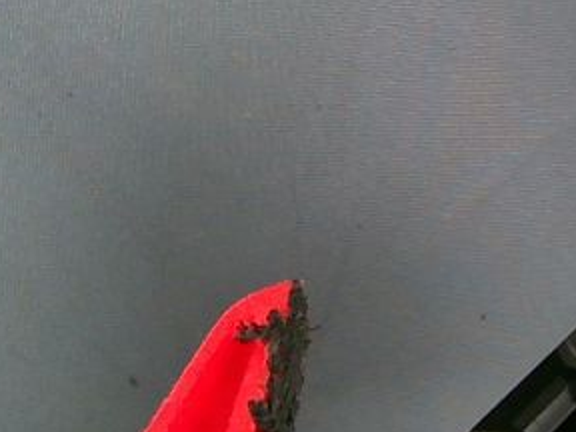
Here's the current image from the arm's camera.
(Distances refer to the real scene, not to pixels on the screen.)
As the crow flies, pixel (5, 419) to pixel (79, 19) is 104 mm.
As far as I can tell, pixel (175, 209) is 222 mm from the camera.
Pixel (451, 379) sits 253 mm from the camera.
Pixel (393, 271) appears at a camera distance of 242 mm.
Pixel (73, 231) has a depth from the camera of 217 mm.
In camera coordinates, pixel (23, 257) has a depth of 215 mm.
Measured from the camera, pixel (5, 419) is 221 mm away.
